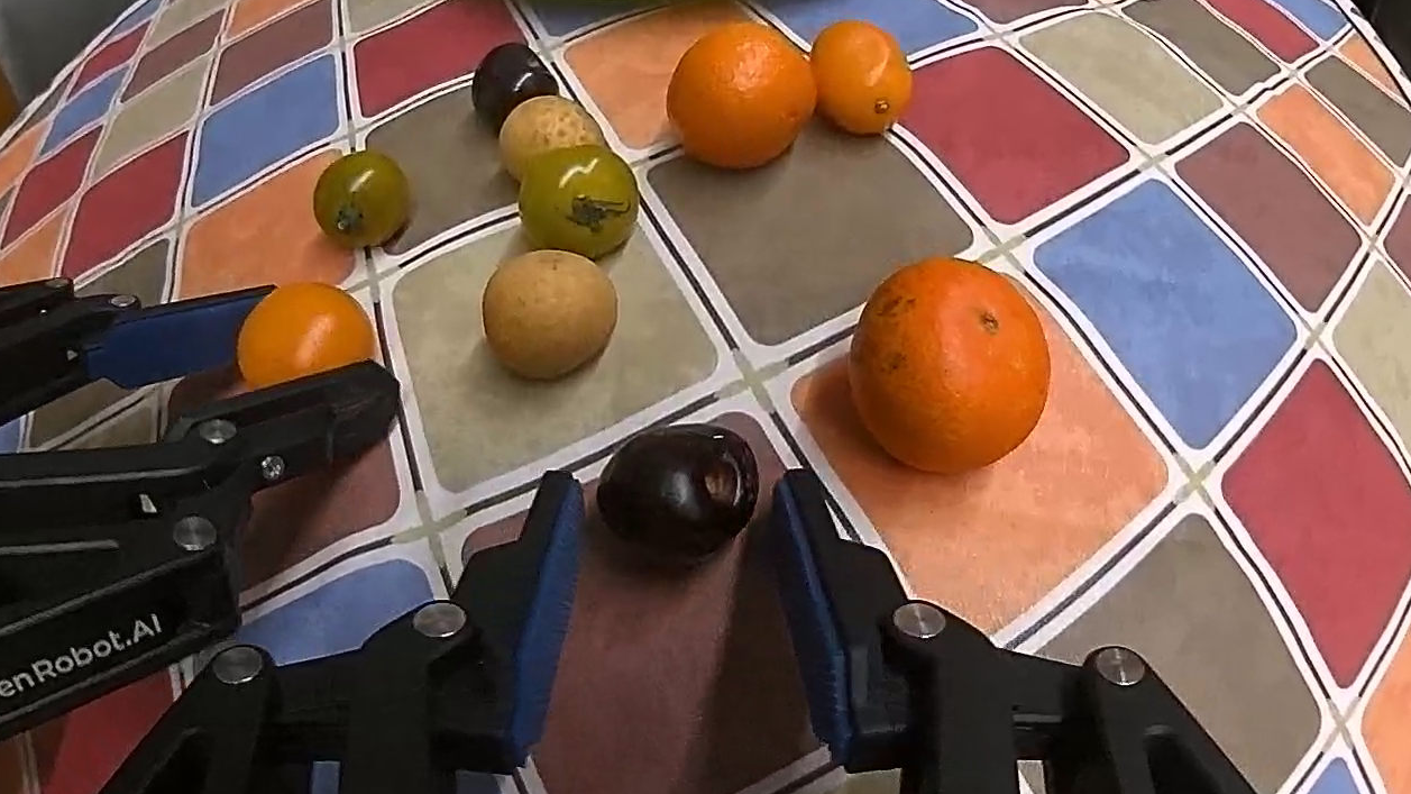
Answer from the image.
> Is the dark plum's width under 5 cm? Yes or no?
Yes.
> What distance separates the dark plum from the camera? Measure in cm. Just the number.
11
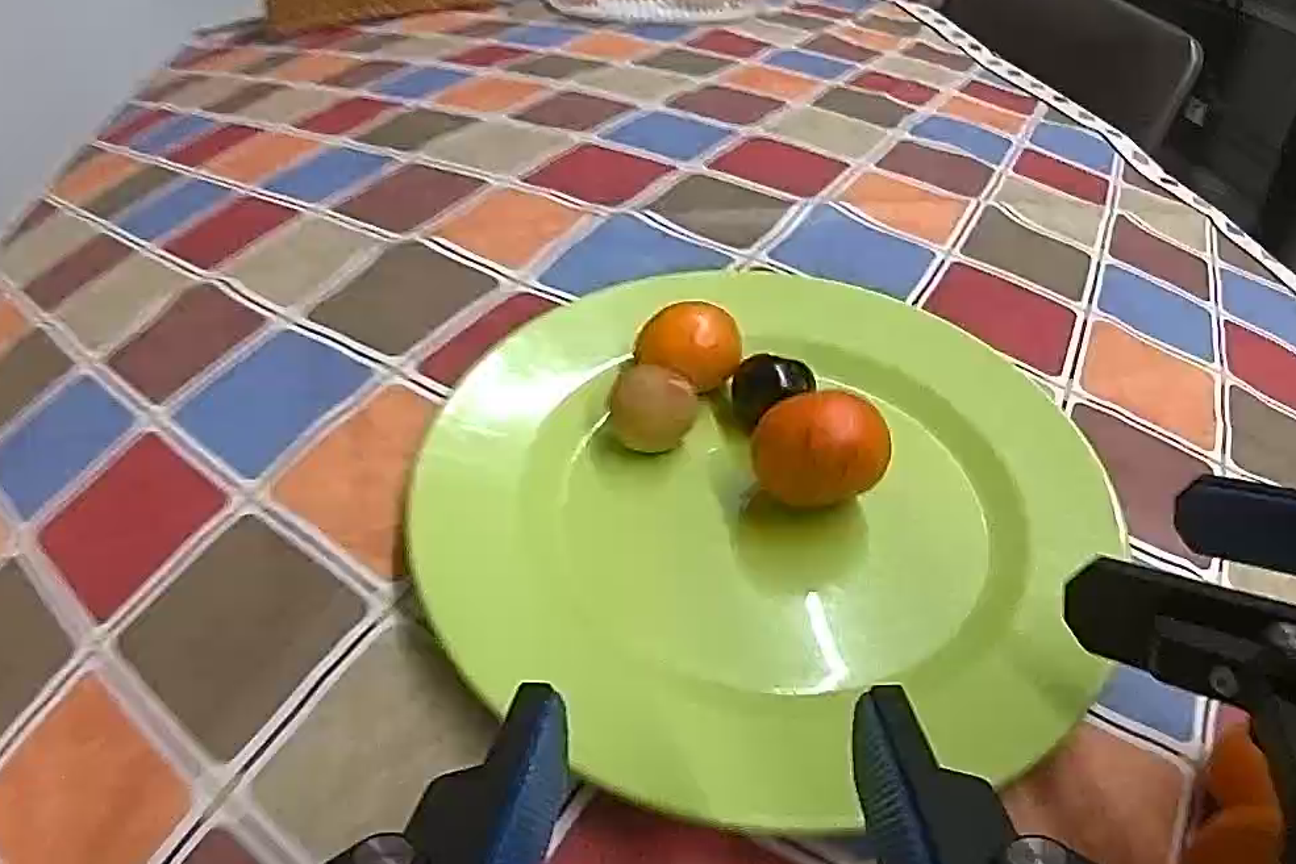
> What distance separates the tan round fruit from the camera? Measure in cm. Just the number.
25
